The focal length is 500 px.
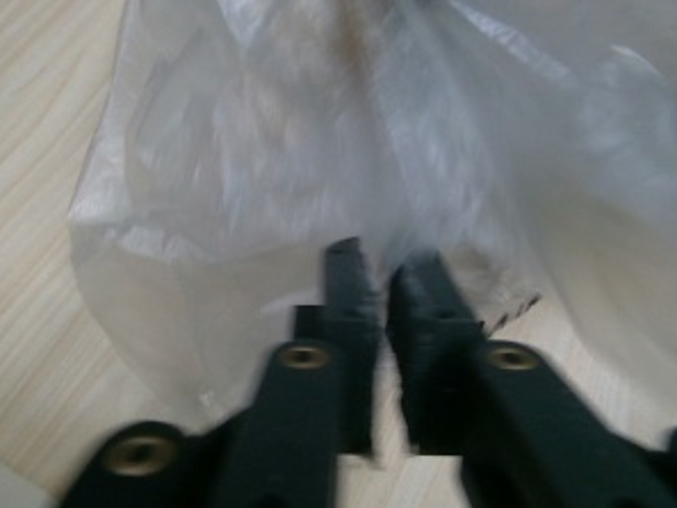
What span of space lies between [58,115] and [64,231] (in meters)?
0.063

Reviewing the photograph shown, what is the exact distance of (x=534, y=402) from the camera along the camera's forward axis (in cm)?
6.4

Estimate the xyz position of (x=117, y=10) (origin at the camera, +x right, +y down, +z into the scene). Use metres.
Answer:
(-0.119, -0.131, 0.261)

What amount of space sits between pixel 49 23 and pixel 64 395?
0.195 metres

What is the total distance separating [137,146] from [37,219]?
54 millimetres

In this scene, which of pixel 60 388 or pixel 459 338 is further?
pixel 60 388

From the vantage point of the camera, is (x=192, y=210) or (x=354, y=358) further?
(x=192, y=210)

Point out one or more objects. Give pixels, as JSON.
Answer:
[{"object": "film", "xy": [329, 124]}]

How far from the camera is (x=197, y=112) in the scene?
212 mm

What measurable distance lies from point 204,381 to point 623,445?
0.536ft

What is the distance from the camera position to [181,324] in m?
0.200

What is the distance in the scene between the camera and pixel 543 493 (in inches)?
2.03

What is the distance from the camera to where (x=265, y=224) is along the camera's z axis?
0.189 meters

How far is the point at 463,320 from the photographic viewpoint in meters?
0.083

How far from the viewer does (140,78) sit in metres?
0.234

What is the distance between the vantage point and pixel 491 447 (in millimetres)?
67

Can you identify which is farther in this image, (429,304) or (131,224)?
(131,224)

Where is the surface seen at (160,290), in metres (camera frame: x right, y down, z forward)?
(-0.074, 0.015, 0.204)
